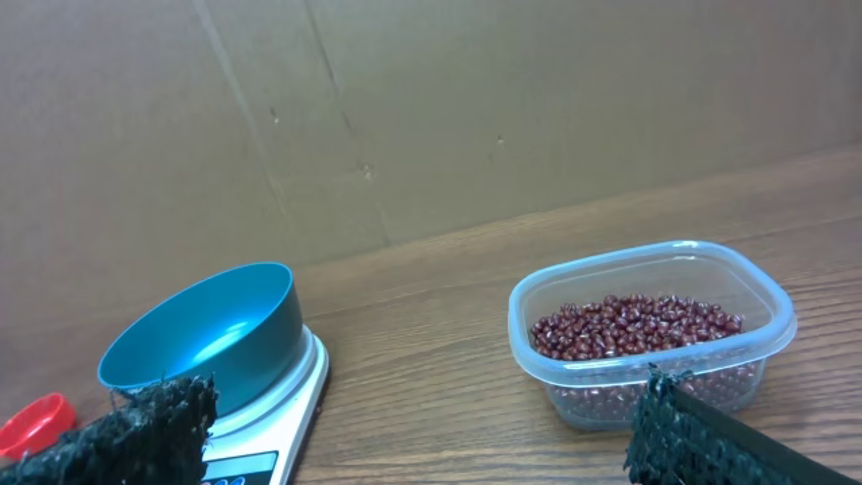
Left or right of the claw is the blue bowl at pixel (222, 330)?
Pretty sure it's left.
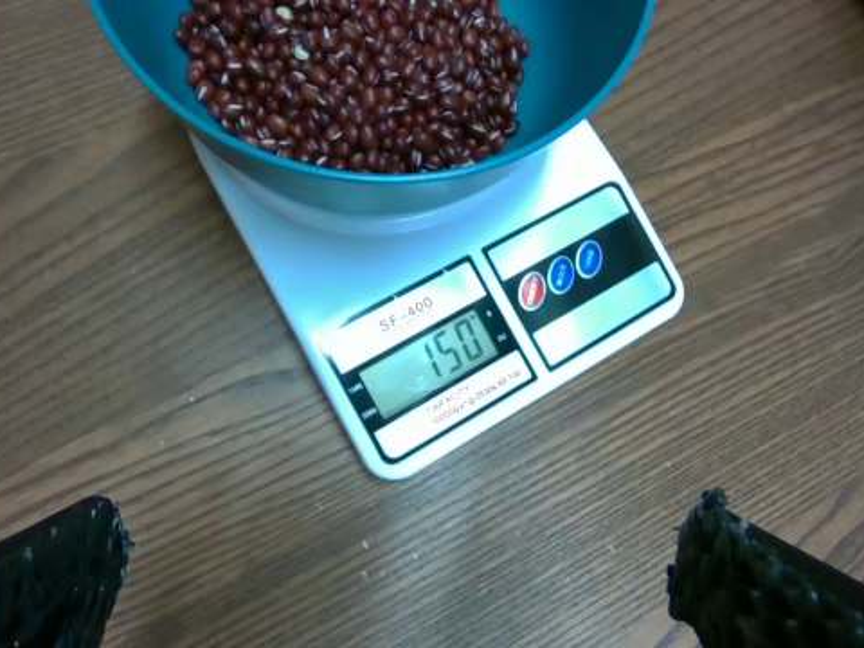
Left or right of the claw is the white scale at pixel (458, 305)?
Pretty sure it's right.
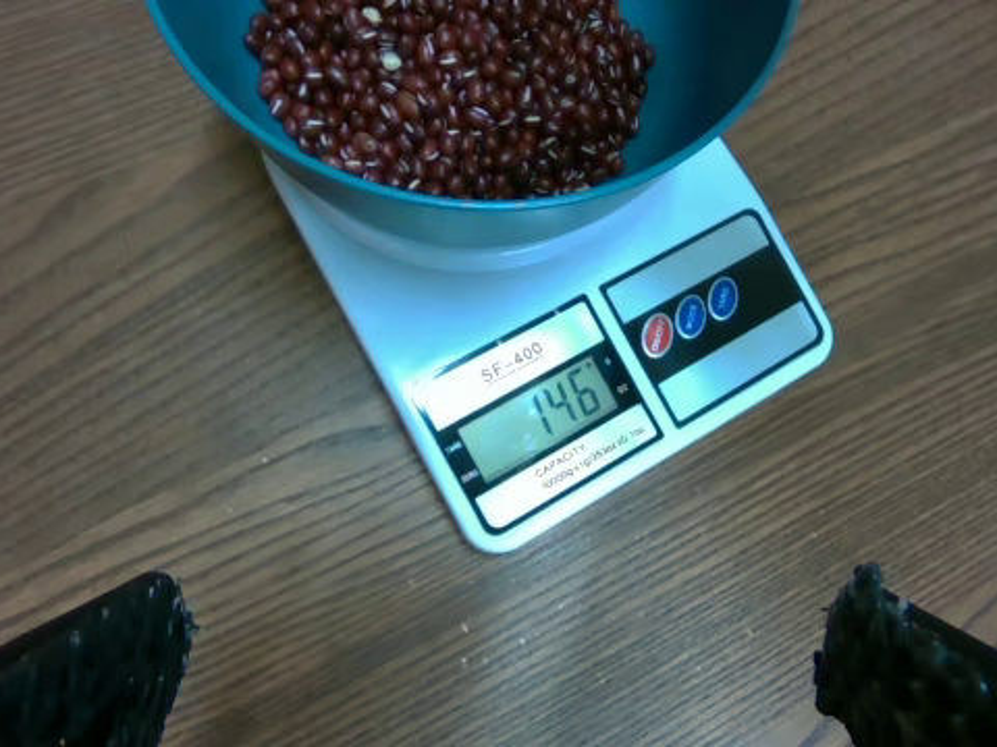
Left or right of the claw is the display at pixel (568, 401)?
Pretty sure it's right.
